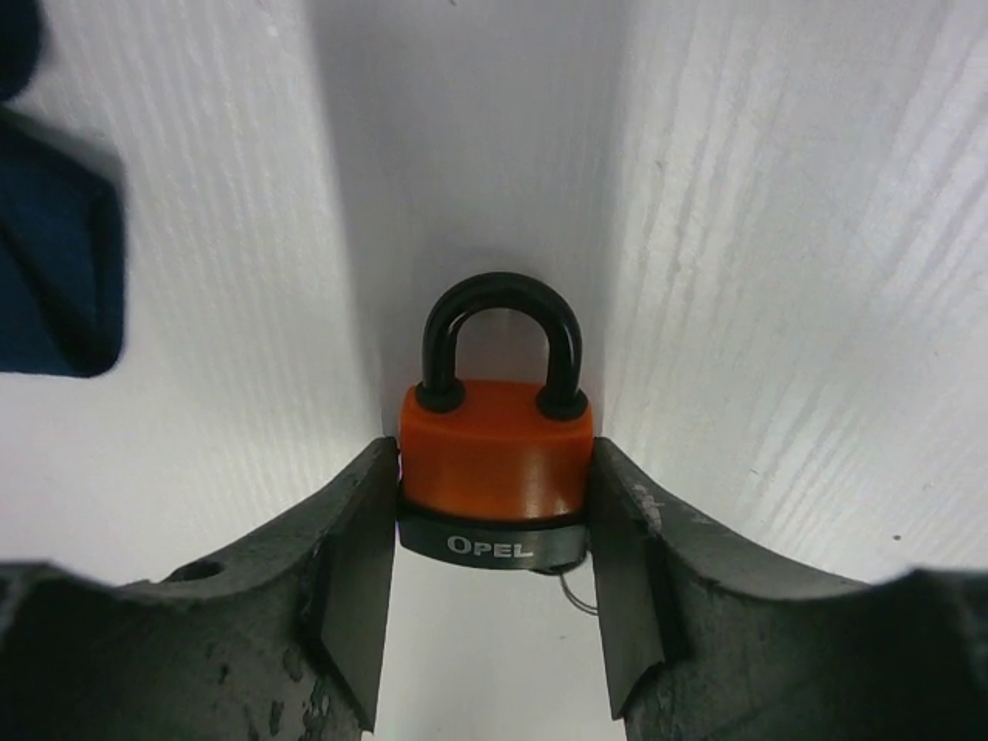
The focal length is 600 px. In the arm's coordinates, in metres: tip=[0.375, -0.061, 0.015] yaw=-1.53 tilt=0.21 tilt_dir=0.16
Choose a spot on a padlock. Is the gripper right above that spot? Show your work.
Padlock: at (496, 451)
Spot straight below the gripper: (494, 447)
Error right in the image ≈ 0.001 m
Error up in the image ≈ 0.021 m
Image right, in the arm's axes = (cos(yaw), sin(yaw)) = (cos(-1.53), sin(-1.53)) = (0.041, -0.999)
Image up, in the arm's axes = (-sin(yaw), cos(yaw)) = (0.999, 0.041)
Move = error right · image right + error up · image up = 0.001 · (0.041, -0.999) + 0.021 · (0.999, 0.041) = (0.021, 0.000) m
Target = tip + move = (0.375, -0.061) + (0.021, 0.000) = (0.396, -0.061) m
Distance to move = √(0.021² + 0.000²) = 0.021 m
Lined up (within 0.02 m)? 0.021 ≥ 0.02, so no
